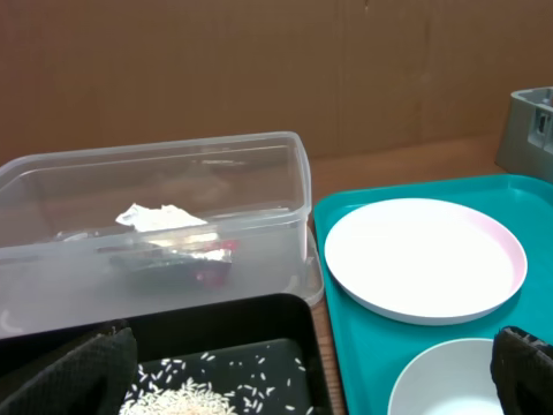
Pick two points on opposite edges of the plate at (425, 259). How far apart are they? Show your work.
Actual span ≈ 18.2 cm
Edges: (326, 261), (525, 261)
Apparent span = 525 − 326 = 199 px
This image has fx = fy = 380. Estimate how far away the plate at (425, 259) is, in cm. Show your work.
Distance from the camera = focal length × actual span / apparent span = 380 × 18.2 / 199 = 34.8 cm
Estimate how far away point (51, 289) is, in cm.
28.9
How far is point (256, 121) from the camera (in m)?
0.583
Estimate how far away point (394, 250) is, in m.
0.386
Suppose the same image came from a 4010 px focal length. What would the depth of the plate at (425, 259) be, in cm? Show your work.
Distance from the camera = focal length × actual span / apparent span = 4010 × 18.2 / 199 = 366.7 cm
